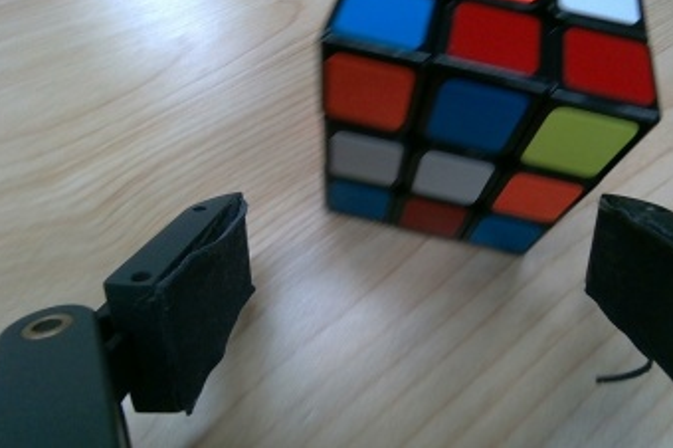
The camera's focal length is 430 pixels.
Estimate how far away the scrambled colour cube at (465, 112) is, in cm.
7.7
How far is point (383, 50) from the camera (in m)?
0.074
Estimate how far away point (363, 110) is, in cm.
8.5
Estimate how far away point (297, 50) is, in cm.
14.7
